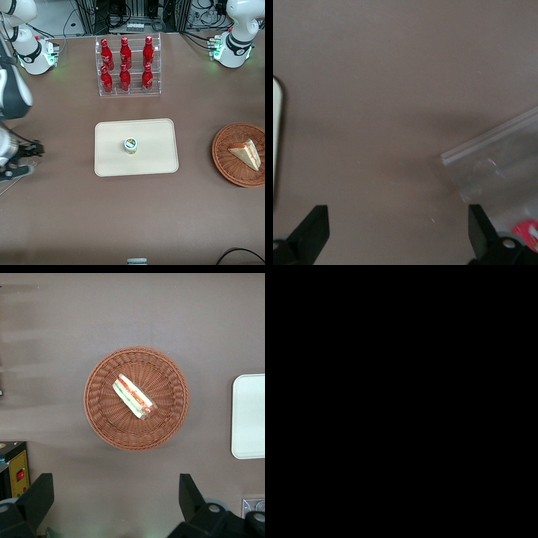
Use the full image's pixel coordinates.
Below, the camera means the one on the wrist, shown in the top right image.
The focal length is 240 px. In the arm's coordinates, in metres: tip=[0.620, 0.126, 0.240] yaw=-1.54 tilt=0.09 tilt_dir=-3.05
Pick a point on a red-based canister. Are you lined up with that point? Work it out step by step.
Red-based canister: at (531, 231)
Where the gripper would land: (408, 124)
Error right in the picture ≈ 0.166 m
Error up in the picture ≈ -0.129 m
Picture right, in the arm's axes = (cos(yaw), sin(yaw)) = (cos(-1.54), sin(-1.54)) = (0.031, -1.000)
Picture up, in the arm's axes = (-sin(yaw), cos(yaw)) = (1.000, 0.031)
Move = error right × picture right + error up × picture up = 0.166 × (0.031, -1.000) + (-0.129) × (1.000, 0.031) = (-0.124, -0.170) m
Target = tip + move = (0.620, 0.126) + (-0.124, -0.170) = (0.496, -0.044) m
Length of the move = √((-0.124)² + (-0.170)²) = 0.210 m
Lined up (within 0.02 m)? 0.210 ≥ 0.02, so no
